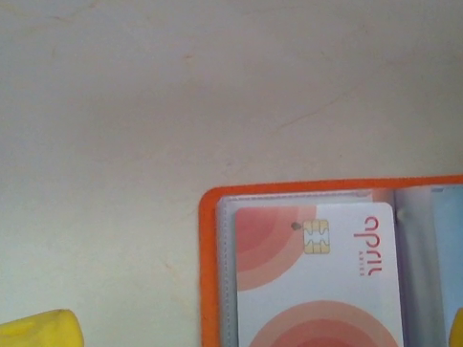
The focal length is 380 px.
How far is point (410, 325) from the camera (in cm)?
12.9
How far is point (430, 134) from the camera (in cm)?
14.5
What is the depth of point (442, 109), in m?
0.15
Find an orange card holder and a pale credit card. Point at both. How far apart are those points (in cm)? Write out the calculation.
Orange card holder: at (209, 294), depth ≈ 13.1 cm
Pale credit card: at (320, 323), depth ≈ 12.9 cm
Gap in the image plane ≈ 4.0 cm
Depth gap = 13.1 - 12.9 = 0.2 cm
Distance = √(gap in the image plane² + depth gap²) = √(4.0² + 0.2²) = 4.0 cm
